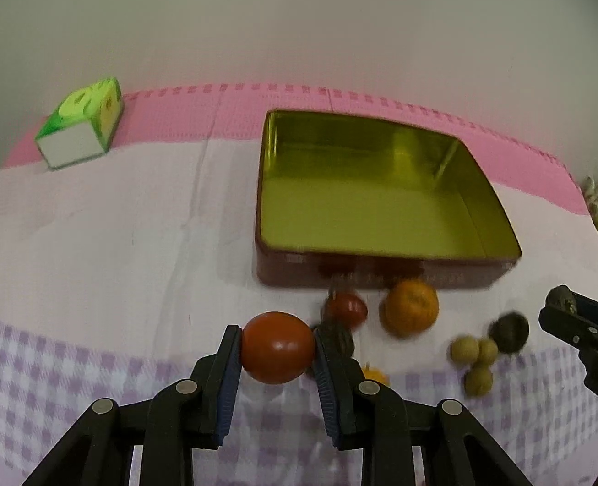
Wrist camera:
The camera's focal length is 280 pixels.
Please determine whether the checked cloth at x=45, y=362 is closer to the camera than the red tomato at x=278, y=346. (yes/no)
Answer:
No
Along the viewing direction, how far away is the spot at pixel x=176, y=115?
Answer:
Roughly 13.2 inches
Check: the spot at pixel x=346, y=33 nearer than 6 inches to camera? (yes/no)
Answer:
No
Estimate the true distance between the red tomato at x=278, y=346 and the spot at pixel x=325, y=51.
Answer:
Roughly 16.2 inches
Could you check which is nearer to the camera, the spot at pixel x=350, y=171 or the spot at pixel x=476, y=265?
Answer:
The spot at pixel x=476, y=265
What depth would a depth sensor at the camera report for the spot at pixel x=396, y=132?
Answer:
Roughly 11.4 inches
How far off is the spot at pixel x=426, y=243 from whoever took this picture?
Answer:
Roughly 9.9 inches
